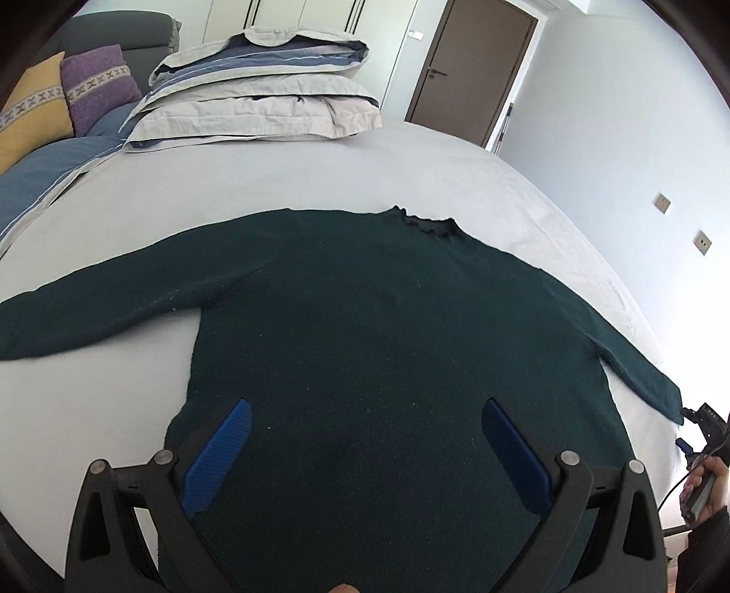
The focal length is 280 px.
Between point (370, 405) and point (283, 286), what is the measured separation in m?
0.128

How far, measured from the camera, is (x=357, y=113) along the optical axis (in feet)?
1.809

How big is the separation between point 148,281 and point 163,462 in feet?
0.718

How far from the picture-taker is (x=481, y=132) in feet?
6.660

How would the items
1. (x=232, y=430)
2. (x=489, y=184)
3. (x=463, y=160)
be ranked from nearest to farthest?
(x=232, y=430) → (x=489, y=184) → (x=463, y=160)

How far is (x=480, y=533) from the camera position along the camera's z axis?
124 mm

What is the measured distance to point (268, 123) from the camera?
51.9 centimetres

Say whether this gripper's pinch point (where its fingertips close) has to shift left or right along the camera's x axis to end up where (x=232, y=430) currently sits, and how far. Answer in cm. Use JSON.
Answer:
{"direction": "left", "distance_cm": 5.1}

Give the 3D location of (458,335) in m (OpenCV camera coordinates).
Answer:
(0.089, 0.018, 0.257)

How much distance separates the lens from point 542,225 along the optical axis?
58.5 cm

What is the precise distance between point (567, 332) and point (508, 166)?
3.545ft

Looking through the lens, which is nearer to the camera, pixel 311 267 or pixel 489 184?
pixel 311 267

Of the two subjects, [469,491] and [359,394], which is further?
[359,394]

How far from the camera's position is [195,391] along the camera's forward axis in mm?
161

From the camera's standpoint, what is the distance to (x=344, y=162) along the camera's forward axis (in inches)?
20.28

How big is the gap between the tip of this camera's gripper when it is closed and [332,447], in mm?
56

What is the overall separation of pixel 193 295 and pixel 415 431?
0.677 ft

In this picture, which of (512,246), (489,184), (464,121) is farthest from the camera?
(464,121)

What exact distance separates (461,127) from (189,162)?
8.062ft

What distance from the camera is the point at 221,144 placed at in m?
0.500

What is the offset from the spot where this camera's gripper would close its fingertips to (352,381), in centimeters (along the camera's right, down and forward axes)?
(-0.9, 1.2, 6.6)

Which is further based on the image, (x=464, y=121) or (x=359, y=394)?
(x=464, y=121)

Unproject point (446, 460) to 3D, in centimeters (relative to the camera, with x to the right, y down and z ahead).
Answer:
(5.2, 9.3, 15.9)

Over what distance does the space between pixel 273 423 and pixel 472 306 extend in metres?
0.232

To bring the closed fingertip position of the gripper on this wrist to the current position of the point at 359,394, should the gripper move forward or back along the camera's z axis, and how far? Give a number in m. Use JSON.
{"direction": "forward", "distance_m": 0.060}

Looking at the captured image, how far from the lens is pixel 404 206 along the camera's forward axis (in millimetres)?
434

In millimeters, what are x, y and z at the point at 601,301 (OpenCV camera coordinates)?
(473, -29, 415)
